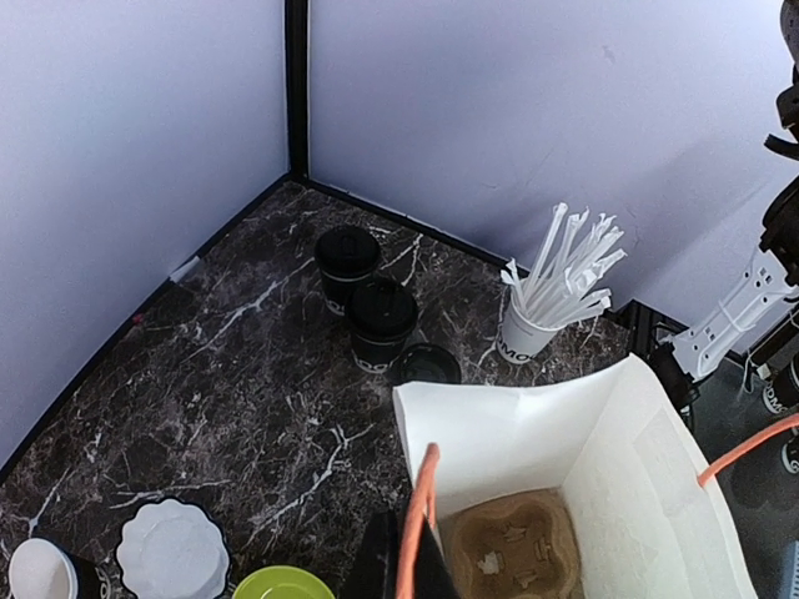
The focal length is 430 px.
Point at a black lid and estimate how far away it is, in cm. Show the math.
Pixel: (347, 252)
Edge pixels: (315, 251), (380, 251)
Apparent size = 380 - 315 = 65 px
Physical size: about 8.5 cm
Distance from the camera = focal length * physical size / apparent size = 430 * 8.5 / 65 = 56.2 cm
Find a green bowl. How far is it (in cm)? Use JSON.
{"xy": [276, 580], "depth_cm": 37.9}
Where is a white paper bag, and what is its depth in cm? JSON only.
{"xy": [603, 437], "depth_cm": 20.1}
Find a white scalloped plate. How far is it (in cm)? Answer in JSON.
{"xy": [172, 555], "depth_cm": 38.8}
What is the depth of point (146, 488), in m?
0.44
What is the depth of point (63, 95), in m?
0.35
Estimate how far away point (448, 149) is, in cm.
70.3
